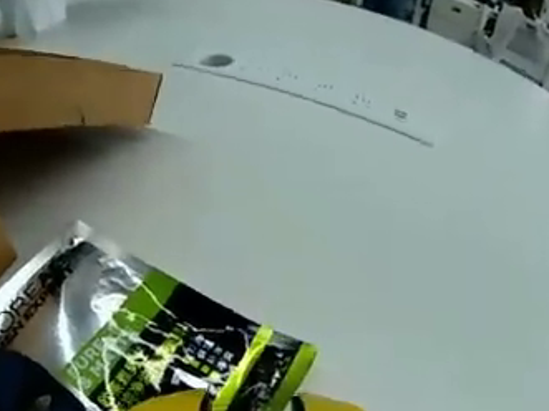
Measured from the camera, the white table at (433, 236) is 8.7 inches away.
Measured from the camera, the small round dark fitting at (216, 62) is 15.0 inches away.
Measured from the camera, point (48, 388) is 4.6 inches away.
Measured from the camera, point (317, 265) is 7.5 inches away.
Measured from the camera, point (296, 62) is 15.9 inches away.
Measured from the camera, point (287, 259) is 7.5 inches away.
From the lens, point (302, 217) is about 8.5 inches away.
